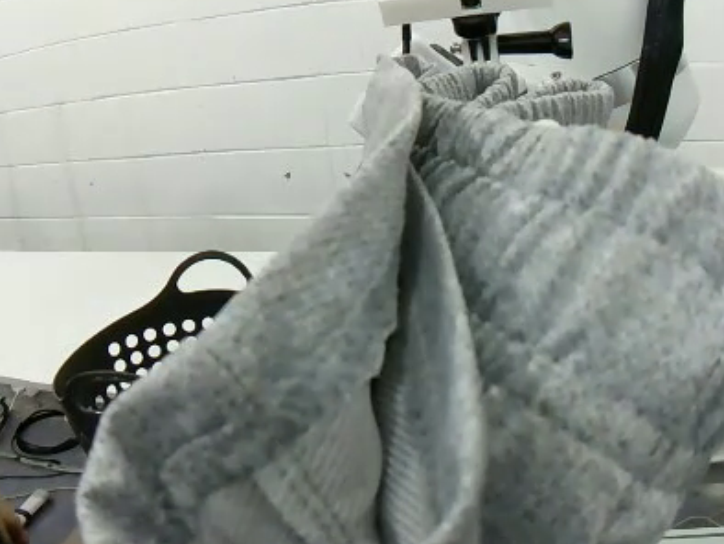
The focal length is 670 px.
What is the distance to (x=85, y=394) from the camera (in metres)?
0.602

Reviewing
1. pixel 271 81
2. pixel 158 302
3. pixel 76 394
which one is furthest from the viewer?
pixel 271 81

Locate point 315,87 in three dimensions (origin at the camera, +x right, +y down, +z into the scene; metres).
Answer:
(-0.122, -0.482, 1.688)

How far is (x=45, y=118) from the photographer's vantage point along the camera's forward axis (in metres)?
1.901

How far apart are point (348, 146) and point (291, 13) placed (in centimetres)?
38.4

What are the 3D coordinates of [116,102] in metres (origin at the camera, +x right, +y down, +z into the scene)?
(-0.723, -0.498, 1.827)

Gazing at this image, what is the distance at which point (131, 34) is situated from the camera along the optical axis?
5.756 ft

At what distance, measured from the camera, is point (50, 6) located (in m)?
1.780

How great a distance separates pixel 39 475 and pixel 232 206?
41.28 inches

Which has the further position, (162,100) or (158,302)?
(162,100)

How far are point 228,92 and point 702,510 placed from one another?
5.809 feet

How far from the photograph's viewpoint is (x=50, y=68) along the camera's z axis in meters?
1.843

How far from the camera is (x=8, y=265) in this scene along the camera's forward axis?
1457mm

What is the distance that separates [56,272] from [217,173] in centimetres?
59.3

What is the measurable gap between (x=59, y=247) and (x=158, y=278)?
94.2 centimetres

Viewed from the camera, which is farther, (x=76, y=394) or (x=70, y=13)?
(x=70, y=13)

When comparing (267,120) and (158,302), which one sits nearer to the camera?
(158,302)

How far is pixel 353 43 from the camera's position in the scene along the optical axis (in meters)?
1.634

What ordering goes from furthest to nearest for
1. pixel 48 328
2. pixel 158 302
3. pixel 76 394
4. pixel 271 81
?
pixel 271 81 > pixel 48 328 > pixel 158 302 > pixel 76 394

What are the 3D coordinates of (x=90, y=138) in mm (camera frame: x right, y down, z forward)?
(-826, -402, 1884)

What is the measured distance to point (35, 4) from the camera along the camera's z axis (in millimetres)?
1787

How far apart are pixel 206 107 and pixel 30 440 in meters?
1.244

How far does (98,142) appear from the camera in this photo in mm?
1884
